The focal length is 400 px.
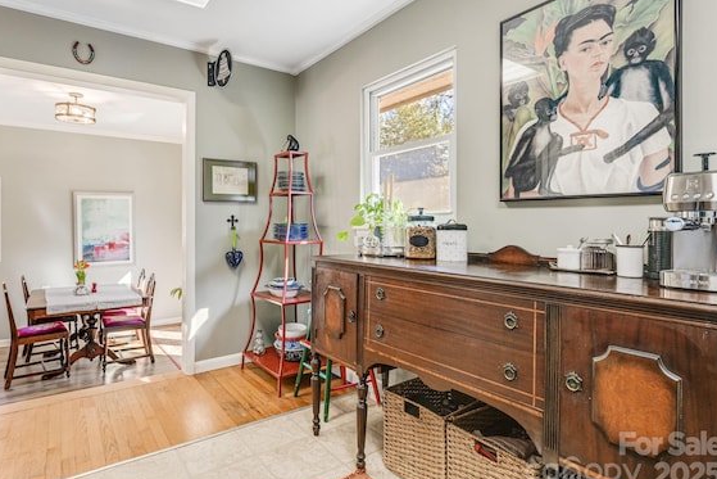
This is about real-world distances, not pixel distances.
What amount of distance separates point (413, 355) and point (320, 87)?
103 inches

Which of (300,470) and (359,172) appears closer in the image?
(300,470)

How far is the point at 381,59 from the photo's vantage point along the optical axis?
283 centimetres

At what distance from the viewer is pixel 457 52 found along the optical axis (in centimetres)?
229

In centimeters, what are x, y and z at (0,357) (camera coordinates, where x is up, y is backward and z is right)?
(-125, -412, -381)

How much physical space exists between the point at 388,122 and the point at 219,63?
1.52 meters

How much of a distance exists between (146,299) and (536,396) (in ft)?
12.3

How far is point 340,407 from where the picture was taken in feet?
9.15

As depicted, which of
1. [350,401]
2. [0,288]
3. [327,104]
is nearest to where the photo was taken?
[350,401]

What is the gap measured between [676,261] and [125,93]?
3.55m

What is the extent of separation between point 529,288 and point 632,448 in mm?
473

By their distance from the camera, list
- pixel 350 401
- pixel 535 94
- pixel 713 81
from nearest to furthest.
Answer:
pixel 713 81
pixel 535 94
pixel 350 401

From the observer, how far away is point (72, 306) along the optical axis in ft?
11.9

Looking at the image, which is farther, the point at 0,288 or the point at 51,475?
the point at 0,288

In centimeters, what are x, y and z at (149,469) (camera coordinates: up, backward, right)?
(-118, -204, -108)

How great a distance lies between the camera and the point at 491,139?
2.13m

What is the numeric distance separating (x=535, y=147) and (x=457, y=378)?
3.73 ft

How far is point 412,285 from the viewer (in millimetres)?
1708

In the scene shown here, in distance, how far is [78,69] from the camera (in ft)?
9.18

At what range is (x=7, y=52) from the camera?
2.55m

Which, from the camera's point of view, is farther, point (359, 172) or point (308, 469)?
point (359, 172)

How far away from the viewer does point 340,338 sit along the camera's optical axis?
2120 millimetres

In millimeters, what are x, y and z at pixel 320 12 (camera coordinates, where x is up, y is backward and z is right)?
(1582, -2758, -271)
